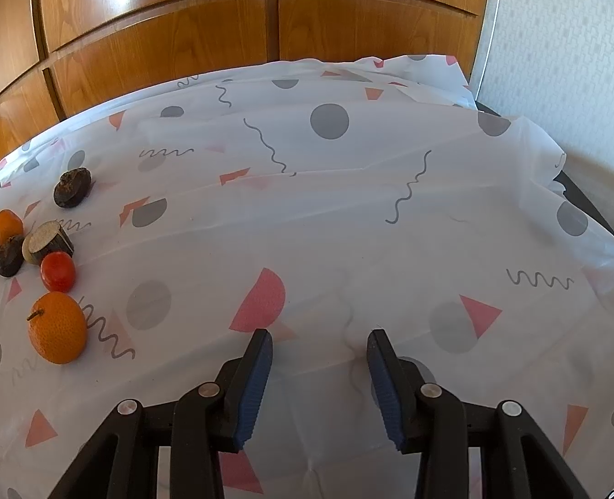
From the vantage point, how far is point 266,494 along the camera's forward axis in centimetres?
7.7

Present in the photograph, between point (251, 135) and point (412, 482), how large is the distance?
0.259m

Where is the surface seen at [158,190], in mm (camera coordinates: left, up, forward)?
(118, 48, 200)

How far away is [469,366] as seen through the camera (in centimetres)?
11.0

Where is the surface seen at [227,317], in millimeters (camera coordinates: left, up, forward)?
(39, -33, 130)

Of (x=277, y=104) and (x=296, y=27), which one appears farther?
(x=296, y=27)

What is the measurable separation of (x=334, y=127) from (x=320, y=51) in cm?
26.4

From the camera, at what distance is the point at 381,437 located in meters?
0.093

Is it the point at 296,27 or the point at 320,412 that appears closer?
the point at 320,412

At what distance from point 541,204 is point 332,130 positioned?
0.593 ft

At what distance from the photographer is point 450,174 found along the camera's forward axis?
19.5 cm

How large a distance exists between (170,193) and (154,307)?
0.100m

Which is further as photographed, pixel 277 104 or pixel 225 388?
pixel 277 104

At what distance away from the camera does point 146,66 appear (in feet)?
1.015

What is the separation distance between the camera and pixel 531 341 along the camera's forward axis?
0.114 meters

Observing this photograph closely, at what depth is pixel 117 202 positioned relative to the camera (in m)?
0.196

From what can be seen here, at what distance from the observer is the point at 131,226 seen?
174mm

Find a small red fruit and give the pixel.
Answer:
(57, 271)
